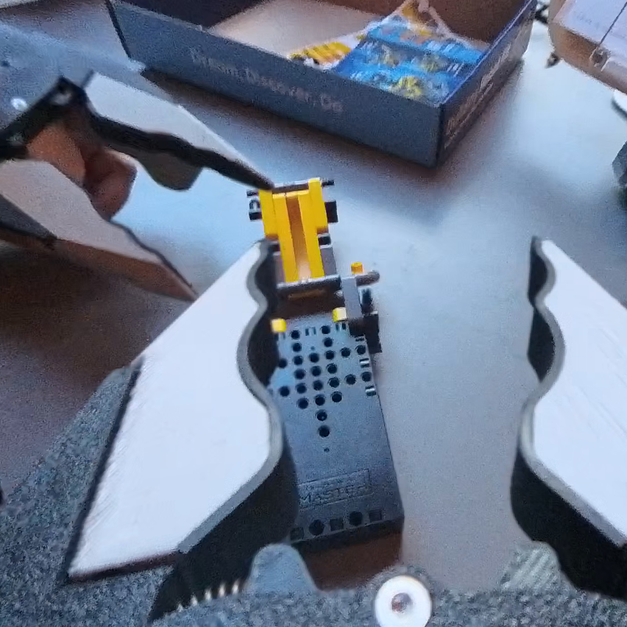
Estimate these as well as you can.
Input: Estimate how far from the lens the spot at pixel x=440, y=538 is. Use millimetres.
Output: About 219 millimetres from the camera.
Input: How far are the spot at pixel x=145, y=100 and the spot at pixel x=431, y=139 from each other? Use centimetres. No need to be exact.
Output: The distance is about 19 centimetres.
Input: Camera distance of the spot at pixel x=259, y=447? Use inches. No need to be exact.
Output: That's 3 inches.
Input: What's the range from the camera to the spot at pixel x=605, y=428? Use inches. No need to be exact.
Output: Its depth is about 3 inches.
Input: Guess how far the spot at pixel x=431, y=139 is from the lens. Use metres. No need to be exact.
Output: Looks like 0.35 metres.
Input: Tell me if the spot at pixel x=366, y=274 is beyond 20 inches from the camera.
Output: No.
